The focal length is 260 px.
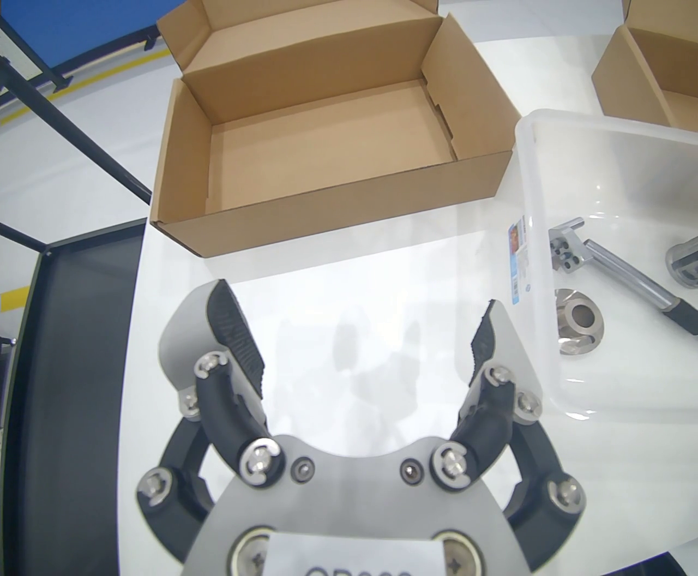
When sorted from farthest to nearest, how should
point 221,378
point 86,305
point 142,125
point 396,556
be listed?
point 142,125, point 86,305, point 221,378, point 396,556

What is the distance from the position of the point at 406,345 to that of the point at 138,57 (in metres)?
2.05

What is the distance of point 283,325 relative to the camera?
0.788 ft

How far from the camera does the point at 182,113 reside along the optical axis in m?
0.27

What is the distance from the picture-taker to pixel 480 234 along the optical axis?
247mm

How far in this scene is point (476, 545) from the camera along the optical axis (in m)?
0.05

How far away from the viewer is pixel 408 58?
310 millimetres

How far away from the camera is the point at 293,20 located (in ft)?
1.11

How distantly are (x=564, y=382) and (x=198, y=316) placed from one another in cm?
26.2

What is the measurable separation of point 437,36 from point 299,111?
0.18 metres

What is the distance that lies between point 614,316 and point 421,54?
0.36m

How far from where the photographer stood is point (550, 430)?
18.9 cm

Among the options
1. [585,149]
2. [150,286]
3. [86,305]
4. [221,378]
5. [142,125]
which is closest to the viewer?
[221,378]

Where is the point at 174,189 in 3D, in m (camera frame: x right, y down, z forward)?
(-0.156, -0.093, 0.236)

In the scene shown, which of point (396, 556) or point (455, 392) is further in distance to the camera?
point (455, 392)

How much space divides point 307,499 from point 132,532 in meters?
0.28

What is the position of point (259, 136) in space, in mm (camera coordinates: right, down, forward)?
(-105, -193, 322)

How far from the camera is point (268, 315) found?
0.24 metres

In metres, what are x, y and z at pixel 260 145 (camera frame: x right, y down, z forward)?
(-0.102, -0.179, 0.317)

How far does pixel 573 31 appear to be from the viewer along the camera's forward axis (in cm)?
107.3

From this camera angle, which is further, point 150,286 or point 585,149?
point 150,286

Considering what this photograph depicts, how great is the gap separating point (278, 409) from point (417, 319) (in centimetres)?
14.2

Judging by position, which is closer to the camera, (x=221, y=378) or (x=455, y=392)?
(x=221, y=378)
